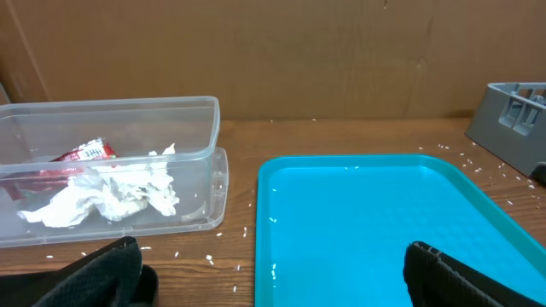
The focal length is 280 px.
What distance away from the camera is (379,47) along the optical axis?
0.554 meters

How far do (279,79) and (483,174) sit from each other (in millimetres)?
400

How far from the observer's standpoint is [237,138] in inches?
21.45

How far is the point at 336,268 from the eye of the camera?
0.284 metres

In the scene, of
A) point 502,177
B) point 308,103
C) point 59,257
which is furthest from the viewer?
point 308,103

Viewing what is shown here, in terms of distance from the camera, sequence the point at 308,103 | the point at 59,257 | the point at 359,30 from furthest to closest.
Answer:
the point at 308,103, the point at 359,30, the point at 59,257

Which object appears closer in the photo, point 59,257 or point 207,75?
point 59,257

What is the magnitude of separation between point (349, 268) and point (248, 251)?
4.25 inches

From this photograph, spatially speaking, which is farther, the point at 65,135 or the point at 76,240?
the point at 65,135

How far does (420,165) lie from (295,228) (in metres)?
0.253

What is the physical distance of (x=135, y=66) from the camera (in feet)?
1.820

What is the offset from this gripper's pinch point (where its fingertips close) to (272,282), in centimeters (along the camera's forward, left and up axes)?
(17.4, 0.1, -9.1)

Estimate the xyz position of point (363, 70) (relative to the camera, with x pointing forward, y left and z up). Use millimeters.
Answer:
(576, -185, 176)

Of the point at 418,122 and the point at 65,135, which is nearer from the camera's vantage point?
the point at 65,135

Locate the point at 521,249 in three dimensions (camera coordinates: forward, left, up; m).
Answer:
(0.303, -0.273, -0.105)

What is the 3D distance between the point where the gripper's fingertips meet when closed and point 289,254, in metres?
0.217

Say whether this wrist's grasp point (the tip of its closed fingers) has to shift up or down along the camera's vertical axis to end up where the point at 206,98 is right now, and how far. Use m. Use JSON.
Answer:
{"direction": "up", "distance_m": 0.119}

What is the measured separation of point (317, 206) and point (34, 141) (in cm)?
44.6

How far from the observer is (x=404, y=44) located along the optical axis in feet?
1.819

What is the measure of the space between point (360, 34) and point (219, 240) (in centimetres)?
46.3

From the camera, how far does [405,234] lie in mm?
325

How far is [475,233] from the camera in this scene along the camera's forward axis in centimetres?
32.6

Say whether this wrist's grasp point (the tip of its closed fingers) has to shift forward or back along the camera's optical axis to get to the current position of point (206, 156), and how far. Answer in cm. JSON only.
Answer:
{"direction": "forward", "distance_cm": 18.8}

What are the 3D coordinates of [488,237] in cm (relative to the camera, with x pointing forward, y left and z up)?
(32.1, -25.1, -9.7)

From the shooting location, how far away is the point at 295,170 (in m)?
0.439

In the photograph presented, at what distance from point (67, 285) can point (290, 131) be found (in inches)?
20.63

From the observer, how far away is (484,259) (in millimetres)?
294
